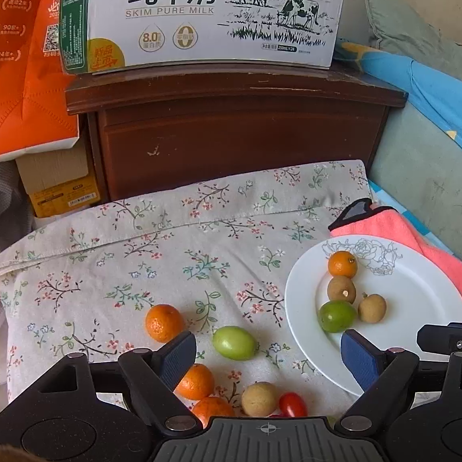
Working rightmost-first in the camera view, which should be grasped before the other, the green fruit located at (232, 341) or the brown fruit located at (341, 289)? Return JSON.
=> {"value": "the brown fruit"}
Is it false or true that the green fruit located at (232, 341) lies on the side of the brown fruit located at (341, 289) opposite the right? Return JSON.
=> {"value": "true"}
